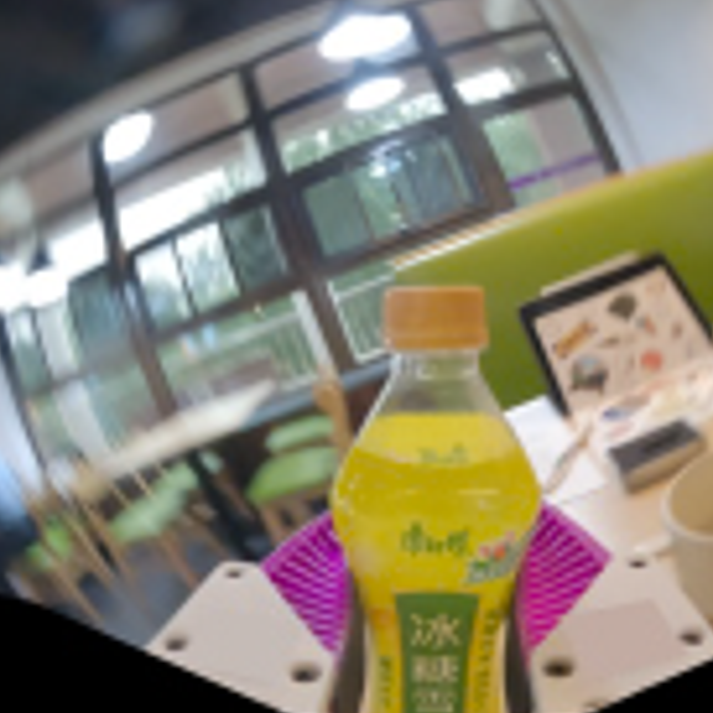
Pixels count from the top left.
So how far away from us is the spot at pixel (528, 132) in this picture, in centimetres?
281.0
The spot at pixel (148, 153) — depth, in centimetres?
299.3
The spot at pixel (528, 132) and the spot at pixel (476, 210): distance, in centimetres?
72.5
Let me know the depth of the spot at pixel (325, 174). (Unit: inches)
118.9
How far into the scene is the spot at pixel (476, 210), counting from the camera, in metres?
2.949
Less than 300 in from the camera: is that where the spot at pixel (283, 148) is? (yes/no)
Yes.
